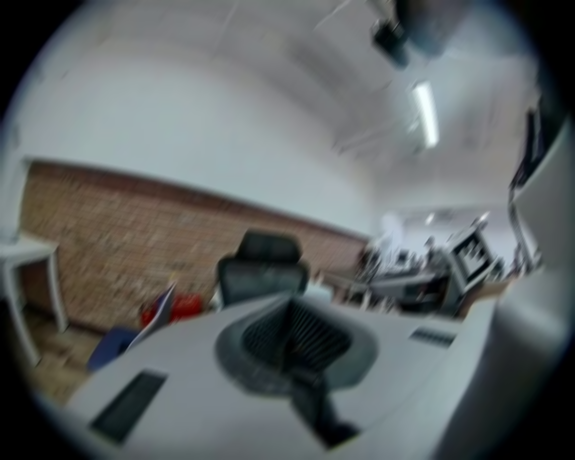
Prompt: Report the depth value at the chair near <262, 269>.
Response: 2 ft

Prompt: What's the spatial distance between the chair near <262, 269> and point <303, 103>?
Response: 7 ft

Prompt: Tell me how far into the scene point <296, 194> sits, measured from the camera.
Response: 5 ft

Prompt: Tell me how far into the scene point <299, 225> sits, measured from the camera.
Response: 5 ft

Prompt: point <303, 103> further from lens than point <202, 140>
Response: Yes

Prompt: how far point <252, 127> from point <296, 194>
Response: 3 ft

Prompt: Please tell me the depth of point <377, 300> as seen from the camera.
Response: 8 ft

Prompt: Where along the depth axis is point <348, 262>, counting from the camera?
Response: 8 ft

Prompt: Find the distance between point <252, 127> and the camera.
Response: 4 ft

